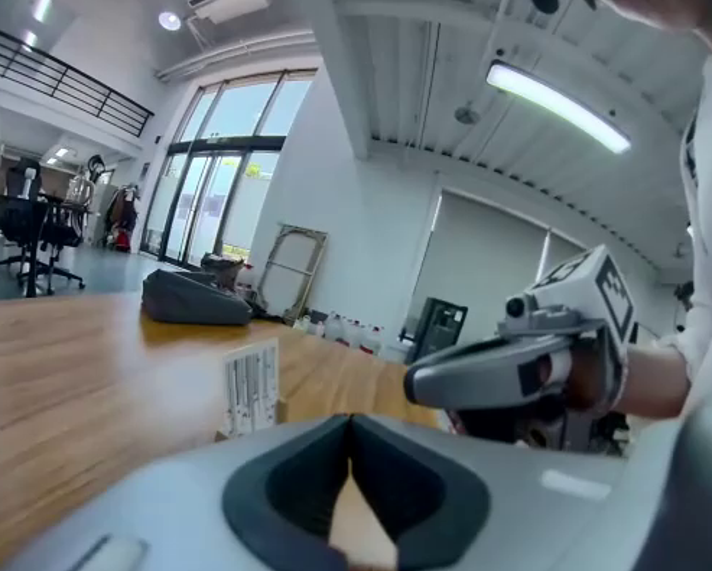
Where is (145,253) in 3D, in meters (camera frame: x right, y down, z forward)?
(-4.826, -0.855, 3.799)

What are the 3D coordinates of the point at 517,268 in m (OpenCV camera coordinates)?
(2.289, -0.283, 2.739)

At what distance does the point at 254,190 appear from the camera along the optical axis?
3.401 m

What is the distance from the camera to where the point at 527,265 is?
2723 millimetres

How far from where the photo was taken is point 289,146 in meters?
2.972

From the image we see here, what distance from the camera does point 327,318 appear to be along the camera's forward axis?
2.749 m

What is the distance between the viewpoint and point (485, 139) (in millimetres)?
2041

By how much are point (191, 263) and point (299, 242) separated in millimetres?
2532

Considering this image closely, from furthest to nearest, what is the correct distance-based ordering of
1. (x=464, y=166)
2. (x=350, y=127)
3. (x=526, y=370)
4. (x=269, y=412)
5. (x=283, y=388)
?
(x=464, y=166) > (x=350, y=127) > (x=283, y=388) > (x=269, y=412) > (x=526, y=370)

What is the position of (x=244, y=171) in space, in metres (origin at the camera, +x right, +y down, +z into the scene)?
(-1.954, -2.089, 3.449)

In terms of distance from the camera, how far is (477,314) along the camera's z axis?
9.148 ft

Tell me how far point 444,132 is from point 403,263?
166.6cm

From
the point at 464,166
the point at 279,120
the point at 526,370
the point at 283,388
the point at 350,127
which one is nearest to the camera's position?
the point at 526,370

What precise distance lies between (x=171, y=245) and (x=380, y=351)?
462.5 cm

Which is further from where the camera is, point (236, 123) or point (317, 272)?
point (236, 123)

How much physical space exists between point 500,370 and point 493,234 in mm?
3339

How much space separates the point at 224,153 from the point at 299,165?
202.2cm

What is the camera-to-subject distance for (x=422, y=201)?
2.773 metres

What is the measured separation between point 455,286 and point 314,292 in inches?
74.77

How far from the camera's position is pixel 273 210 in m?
2.964

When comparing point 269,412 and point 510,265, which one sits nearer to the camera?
point 269,412

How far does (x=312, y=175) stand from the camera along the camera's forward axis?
114.92 inches

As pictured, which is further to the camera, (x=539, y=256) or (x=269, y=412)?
(x=539, y=256)
